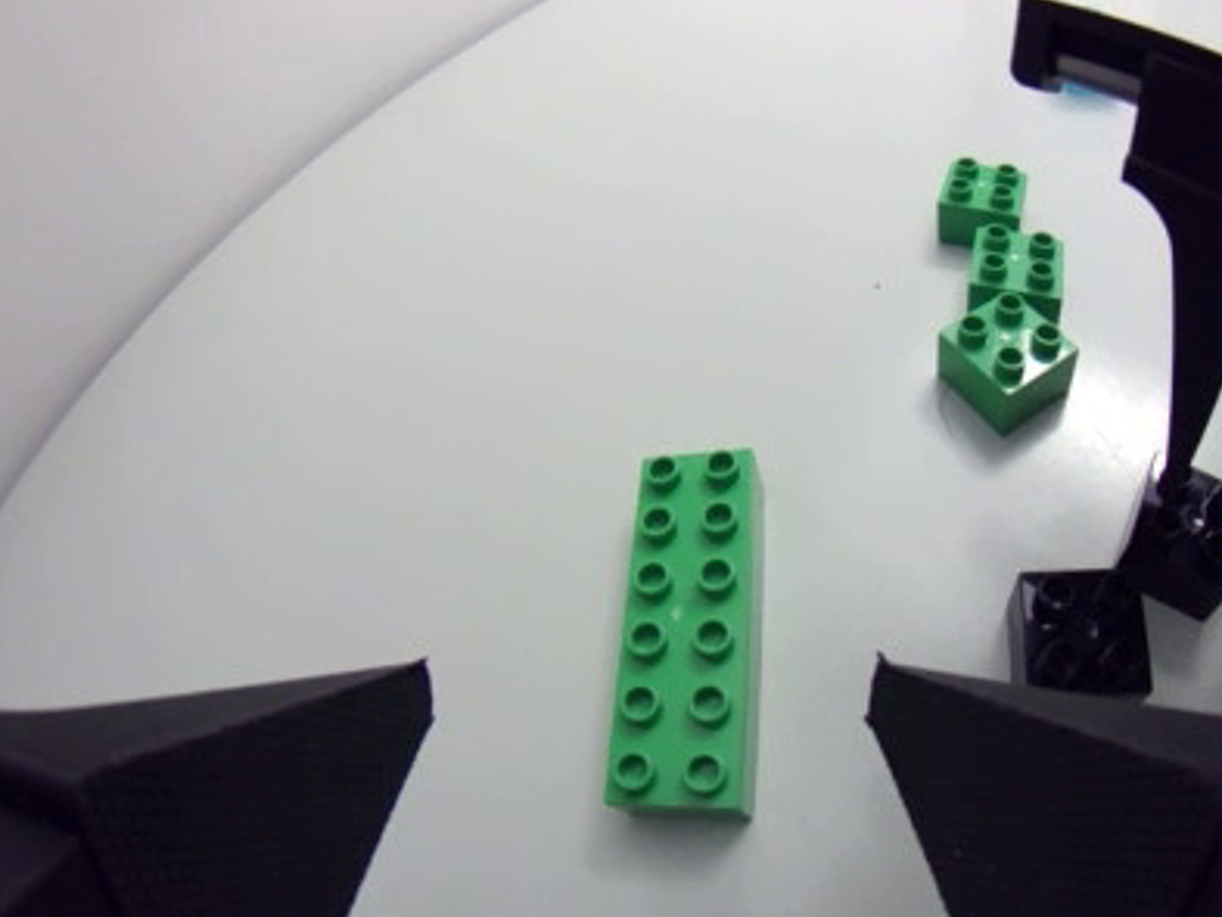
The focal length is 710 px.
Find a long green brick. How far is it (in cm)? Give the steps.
Pixel: (688, 657)
Edges: (624, 626), (757, 635)
Span in the image = sqrt((757 - 624)^2 + (635 - 626)^2) = 133 px
Physical span ≈ 3.2 cm
Depth = focal length * physical span / span in the image = 710 * 3.2 / 133 = 17.1 cm
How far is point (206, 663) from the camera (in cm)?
23.6
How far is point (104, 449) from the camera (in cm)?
36.9
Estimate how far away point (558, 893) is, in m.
0.157
